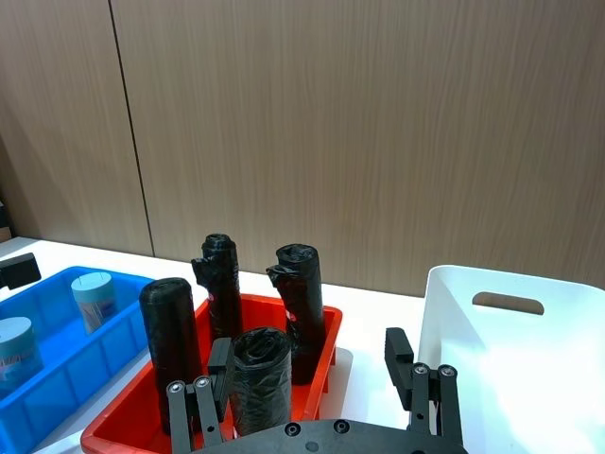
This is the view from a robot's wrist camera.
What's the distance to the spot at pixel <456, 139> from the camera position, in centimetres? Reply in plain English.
From the lens, the spot at pixel <456, 139> is about 50.9 centimetres away.

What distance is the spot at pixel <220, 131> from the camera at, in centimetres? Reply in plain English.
The range from the camera to the spot at pixel <220, 131> is 61.5 centimetres.

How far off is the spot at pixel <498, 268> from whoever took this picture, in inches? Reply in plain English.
The spot at pixel <498, 268> sits 21.8 inches from the camera.

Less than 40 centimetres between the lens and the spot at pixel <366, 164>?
Nope.

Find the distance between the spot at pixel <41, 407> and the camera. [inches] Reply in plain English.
Along the camera's viewing axis, the spot at pixel <41, 407> is 14.1 inches out.

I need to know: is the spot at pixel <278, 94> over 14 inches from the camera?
Yep.

